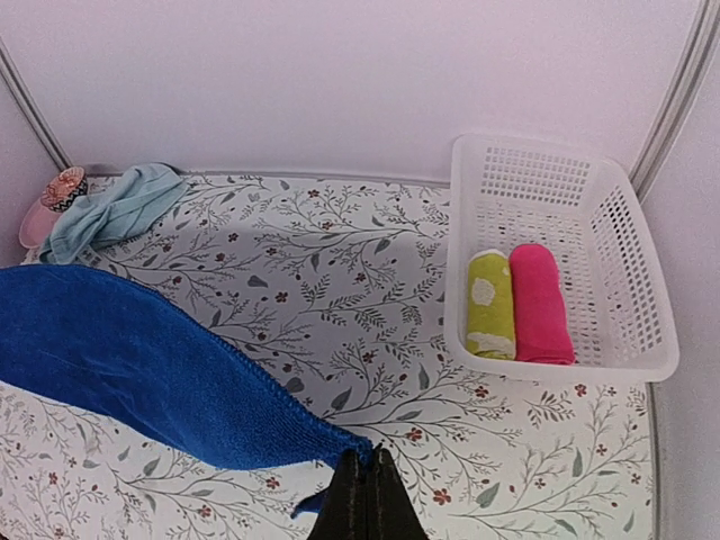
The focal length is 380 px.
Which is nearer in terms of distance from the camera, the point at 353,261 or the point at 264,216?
the point at 353,261

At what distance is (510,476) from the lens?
347mm

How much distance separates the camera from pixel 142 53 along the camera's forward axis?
0.48 meters

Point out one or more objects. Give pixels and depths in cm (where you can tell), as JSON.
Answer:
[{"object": "rolled green cloth", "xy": [489, 303], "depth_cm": 40.1}, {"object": "rolled pink cloth", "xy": [541, 300], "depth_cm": 39.3}, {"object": "white basket", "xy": [558, 253]}, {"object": "pale aqua towel", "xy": [114, 209], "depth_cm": 58.5}]

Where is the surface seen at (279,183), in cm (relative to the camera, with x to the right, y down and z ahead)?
(-13.9, -14.1, 62.8)

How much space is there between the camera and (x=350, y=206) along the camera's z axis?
1.920 ft

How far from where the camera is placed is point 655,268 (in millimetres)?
360

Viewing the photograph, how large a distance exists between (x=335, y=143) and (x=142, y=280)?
376 millimetres

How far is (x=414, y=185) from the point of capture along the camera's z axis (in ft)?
1.99

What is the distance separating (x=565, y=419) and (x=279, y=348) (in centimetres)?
35.2

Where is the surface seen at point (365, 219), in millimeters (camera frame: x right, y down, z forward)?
(5, -70, 568)

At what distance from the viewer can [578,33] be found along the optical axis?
36.5 cm

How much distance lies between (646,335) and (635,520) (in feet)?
0.71

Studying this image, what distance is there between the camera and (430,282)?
1.629ft

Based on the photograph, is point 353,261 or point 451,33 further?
point 353,261

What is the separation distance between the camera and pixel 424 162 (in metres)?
0.59

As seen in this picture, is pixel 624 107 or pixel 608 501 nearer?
pixel 608 501

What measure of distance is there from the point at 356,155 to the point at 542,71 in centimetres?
31.8
